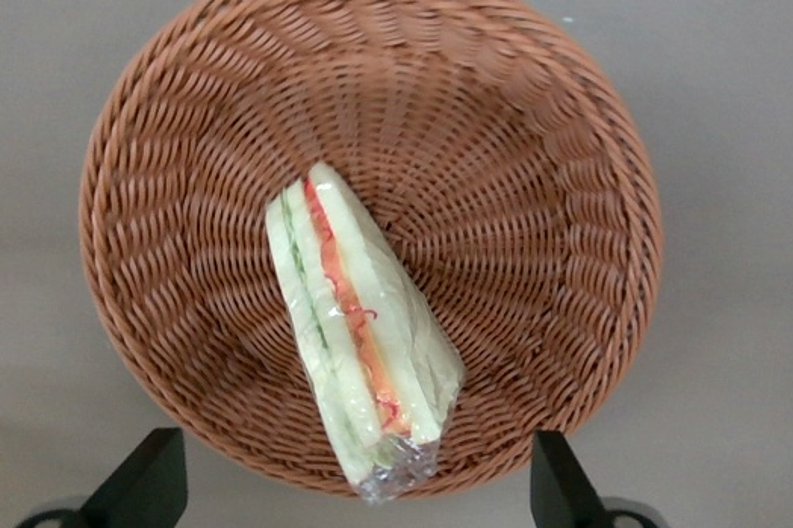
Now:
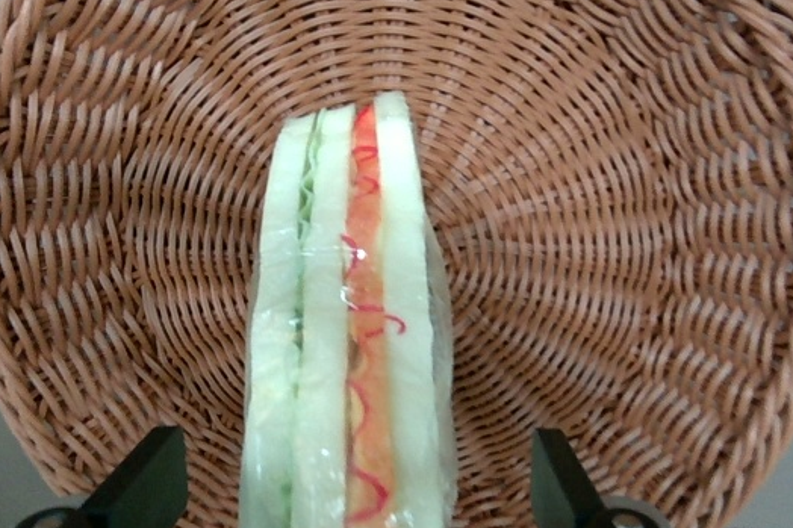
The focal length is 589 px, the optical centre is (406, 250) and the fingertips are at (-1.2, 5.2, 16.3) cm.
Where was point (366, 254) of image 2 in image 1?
[341, 280]
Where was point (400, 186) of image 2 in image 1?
[344, 228]
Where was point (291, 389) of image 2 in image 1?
[330, 373]
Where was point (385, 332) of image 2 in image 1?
[366, 321]
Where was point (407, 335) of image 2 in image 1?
[379, 318]
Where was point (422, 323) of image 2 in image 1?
[385, 308]
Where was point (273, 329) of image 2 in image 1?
[309, 343]
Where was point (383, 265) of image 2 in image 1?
[352, 282]
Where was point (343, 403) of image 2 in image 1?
[359, 369]
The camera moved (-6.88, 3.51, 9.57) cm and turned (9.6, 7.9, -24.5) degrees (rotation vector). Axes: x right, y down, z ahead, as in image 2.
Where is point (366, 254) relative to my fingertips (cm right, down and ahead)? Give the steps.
Match in image 1: (341, 280)
Lens distortion: small
Corrected for the turn = (341, 280) rotated by (-9.6, -7.9, 24.5) degrees = (229, 331)
Disparity in x = 229 - 366 = -137 px
Pixels from centre = 229 - 406 = -177 px
Depth = (focal length * move right - pixels from centre * move ahead) / disparity = (589 * (-6.88) - (-177) * 9.57) / (-137) = (-4052.32 - (-1693.89)) / (-137) = -2358.43 / (-137) = 17.2 cm
Right of the camera = (x - centre x) * depth / focal length = (366 - 406) * 17.2 / 589 = -1.2 cm
Down from the camera = (y - centre y) * depth / focal length = (254 - 250) * 17.2 / 589 = 0.1 cm
From the fingertips = (right, down, depth) - fingertips = (-1.2, 0.1, 17.2) - (-1.2, 5.2, 16.3) = (0.0, -5.1, 0.9) cm
Between the fingers? no
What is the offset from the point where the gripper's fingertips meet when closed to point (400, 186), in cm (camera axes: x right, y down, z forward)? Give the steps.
Match in image 1: (344, 228)
Lens distortion: small
Corrected for the turn = (344, 228) rotated by (-9.6, -7.9, 24.5) degrees = (256, 283)
Disparity in x = 256 - 400 = -144 px
Pixels from centre = 256 - 406 = -150 px
Depth = (focal length * move right - pixels from centre * move ahead) / disparity = (589 * (-6.88) - (-150) * 9.57) / (-144) = (-4052.32 - (-1435.5)) / (-144) = -2616.82 / (-144) = 18.2 cm
Right of the camera = (x - centre x) * depth / focal length = (400 - 406) * 18.2 / 589 = -0.2 cm
Down from the camera = (y - centre y) * depth / focal length = (186 - 250) * 18.2 / 589 = -2.0 cm
From the fingertips = (right, down, depth) - fingertips = (-0.2, -2.0, 18.2) - (-1.2, 5.2, 16.3) = (1.0, -7.2, 1.9) cm
Between the fingers? no
